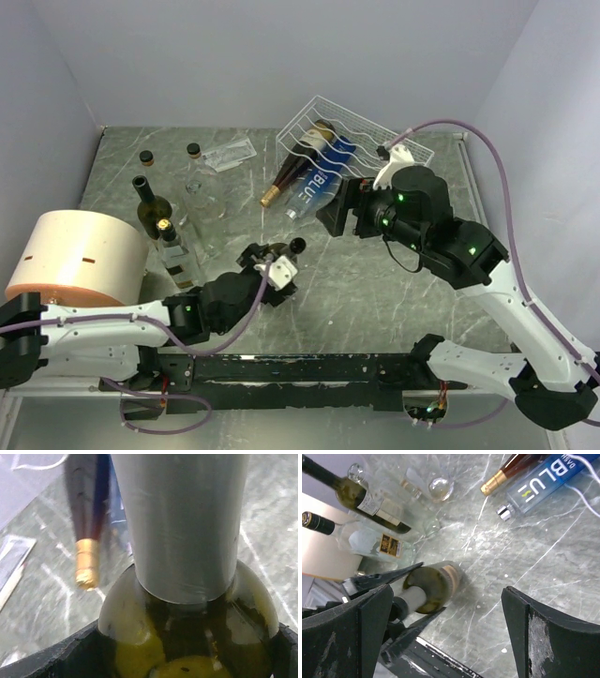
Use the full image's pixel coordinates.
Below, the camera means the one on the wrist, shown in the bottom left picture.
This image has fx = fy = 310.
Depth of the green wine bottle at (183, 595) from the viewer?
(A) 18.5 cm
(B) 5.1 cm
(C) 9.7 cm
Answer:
(C) 9.7 cm
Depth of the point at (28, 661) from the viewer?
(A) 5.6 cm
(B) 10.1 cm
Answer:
(B) 10.1 cm
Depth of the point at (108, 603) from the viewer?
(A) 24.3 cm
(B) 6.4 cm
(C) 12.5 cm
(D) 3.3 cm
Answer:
(C) 12.5 cm
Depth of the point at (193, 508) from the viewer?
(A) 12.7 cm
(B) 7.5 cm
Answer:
(B) 7.5 cm
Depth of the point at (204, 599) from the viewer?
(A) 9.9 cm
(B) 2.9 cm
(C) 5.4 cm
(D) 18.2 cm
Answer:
(A) 9.9 cm
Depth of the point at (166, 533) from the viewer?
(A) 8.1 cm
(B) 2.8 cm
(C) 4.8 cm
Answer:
(A) 8.1 cm
